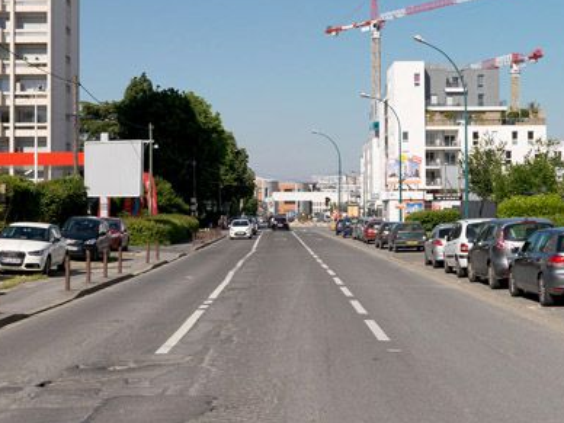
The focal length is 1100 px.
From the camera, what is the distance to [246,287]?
2663 centimetres

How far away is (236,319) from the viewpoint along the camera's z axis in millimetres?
17936

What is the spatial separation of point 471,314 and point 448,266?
45.6ft

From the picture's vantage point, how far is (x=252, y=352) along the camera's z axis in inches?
525

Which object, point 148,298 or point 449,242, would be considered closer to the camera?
point 148,298

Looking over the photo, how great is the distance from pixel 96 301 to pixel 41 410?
1331 centimetres

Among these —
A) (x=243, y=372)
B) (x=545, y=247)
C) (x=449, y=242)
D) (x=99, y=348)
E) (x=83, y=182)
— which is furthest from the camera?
(x=83, y=182)

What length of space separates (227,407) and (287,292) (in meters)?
14.9

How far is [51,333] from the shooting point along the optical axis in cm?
1612

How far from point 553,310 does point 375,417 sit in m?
11.7

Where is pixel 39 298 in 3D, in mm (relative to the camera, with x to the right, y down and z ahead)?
(-4913, 1764, 22608)

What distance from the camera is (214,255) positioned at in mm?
51173

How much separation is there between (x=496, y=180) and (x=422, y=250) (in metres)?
15.0

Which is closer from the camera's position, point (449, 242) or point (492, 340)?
point (492, 340)

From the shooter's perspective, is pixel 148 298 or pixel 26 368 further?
pixel 148 298

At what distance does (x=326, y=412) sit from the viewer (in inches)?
359

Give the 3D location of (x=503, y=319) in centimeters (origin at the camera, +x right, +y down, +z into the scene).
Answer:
(363, 176, 1807)

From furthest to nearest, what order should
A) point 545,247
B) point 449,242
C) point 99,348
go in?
point 449,242, point 545,247, point 99,348

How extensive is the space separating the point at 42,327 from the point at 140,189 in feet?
121

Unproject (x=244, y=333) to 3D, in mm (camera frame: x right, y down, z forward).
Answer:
(-519, 1713, 15606)

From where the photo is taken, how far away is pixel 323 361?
12.5 meters

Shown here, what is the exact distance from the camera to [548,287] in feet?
65.4

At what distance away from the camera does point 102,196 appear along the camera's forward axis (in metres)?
52.9
